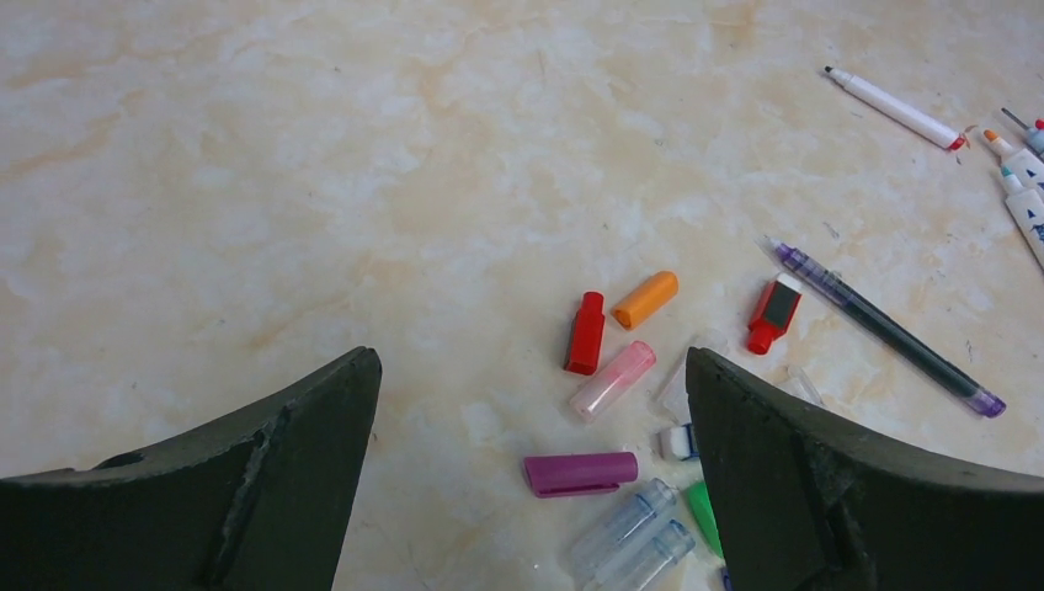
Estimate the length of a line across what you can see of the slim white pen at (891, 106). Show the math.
Actual span ≈ 8.6 cm
Edges: (825, 68), (960, 145)
Apparent span = √((960 - 825)² + (145 - 68)²) = 155 px
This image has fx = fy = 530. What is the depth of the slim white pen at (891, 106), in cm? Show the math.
Depth = focal length · actual span / apparent span = 530 · 8.6 / 155 = 29.4 cm
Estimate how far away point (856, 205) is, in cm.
27.7
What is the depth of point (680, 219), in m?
0.259
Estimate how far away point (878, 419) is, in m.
0.226
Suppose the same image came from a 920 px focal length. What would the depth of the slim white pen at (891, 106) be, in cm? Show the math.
Depth = focal length · actual span / apparent span = 920 · 8.6 / 155 = 51.0 cm
